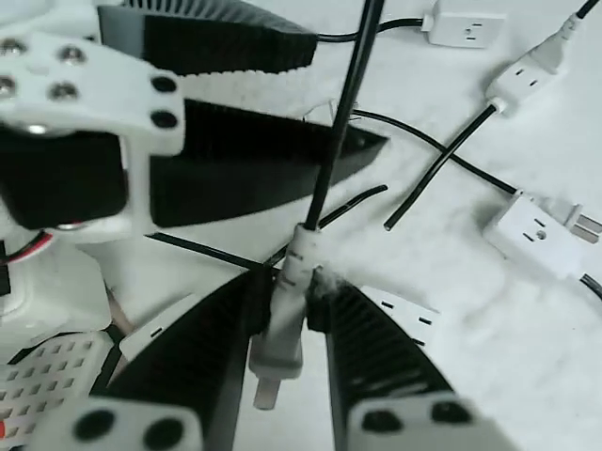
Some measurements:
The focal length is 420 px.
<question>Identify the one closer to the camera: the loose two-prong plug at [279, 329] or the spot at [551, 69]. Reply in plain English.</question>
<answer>It looks like the loose two-prong plug at [279, 329] is nearer.</answer>
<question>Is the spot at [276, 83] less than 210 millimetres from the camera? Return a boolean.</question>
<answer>false</answer>
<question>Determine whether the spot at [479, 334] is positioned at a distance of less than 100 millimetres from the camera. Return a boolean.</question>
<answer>false</answer>
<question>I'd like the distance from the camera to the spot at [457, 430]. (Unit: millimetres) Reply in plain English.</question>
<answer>About 73 millimetres from the camera.</answer>
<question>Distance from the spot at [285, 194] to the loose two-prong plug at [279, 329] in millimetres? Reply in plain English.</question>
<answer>About 41 millimetres, straight-line.</answer>
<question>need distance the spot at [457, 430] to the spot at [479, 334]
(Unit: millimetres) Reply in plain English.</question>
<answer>That's roughly 183 millimetres.</answer>
